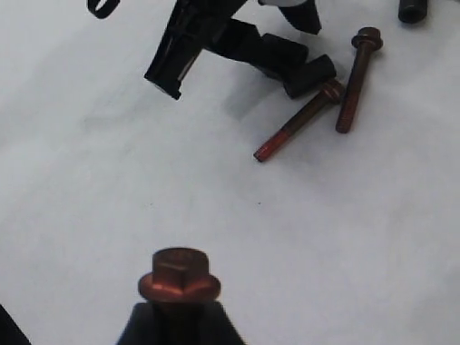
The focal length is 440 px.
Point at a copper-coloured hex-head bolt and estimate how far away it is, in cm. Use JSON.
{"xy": [181, 279], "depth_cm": 10.0}
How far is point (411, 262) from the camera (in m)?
0.268
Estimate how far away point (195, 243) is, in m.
0.317
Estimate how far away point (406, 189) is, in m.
0.281
